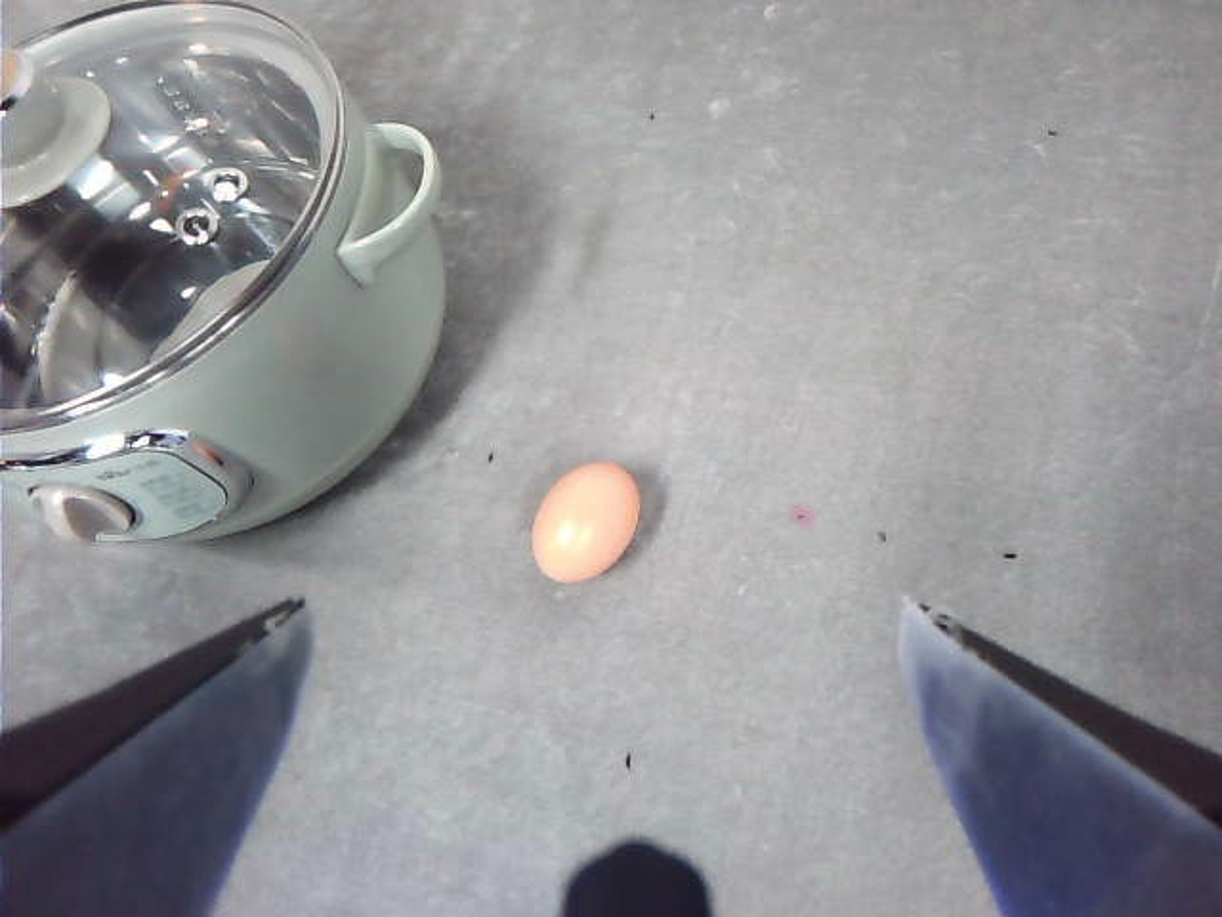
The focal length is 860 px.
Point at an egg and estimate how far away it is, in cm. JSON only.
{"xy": [585, 520], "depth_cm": 37.6}
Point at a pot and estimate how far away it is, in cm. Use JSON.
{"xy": [230, 383], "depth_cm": 34.4}
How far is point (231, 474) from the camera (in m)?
0.37
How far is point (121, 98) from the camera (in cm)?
41.5
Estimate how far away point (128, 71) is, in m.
0.41
